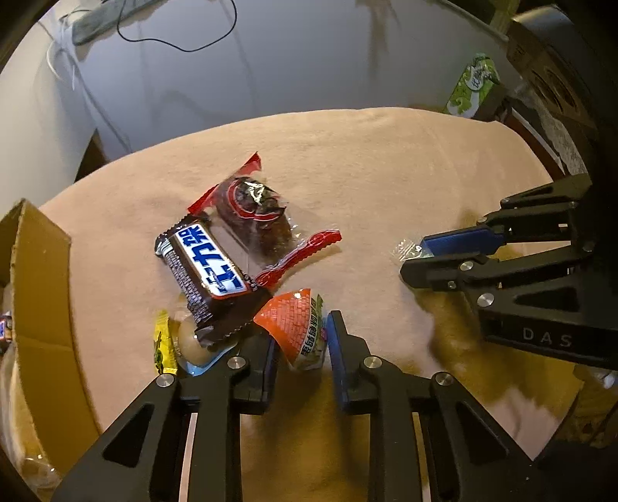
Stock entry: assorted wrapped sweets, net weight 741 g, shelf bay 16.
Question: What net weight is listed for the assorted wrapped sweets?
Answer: The listed net weight is 741 g.

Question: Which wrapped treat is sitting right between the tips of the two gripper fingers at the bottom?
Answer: The one in the orange wrapper is between the tips of those fingers.

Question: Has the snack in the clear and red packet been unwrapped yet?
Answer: No, it is still sealed inside its packet.

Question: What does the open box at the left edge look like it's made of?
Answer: It looks like it's made of brown cardboard.

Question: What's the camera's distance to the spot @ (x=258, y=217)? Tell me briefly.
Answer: 126 mm, roughly.

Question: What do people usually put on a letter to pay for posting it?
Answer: A postage stamp

